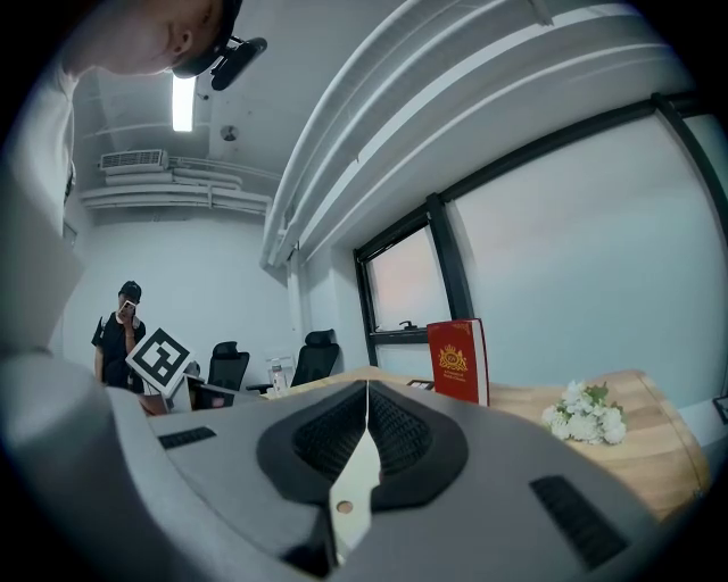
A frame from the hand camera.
Question: farther from camera: the spot at pixel (455, 147) or the spot at pixel (302, 271)?
Answer: the spot at pixel (302, 271)

Question: Checking: how far is the spot at pixel (246, 305) from the spot at pixel (353, 242) (m)?
Answer: roughly 1.54m

Question: What's the range from the camera to the spot at pixel (353, 242) (m)?
Answer: roughly 1.56m

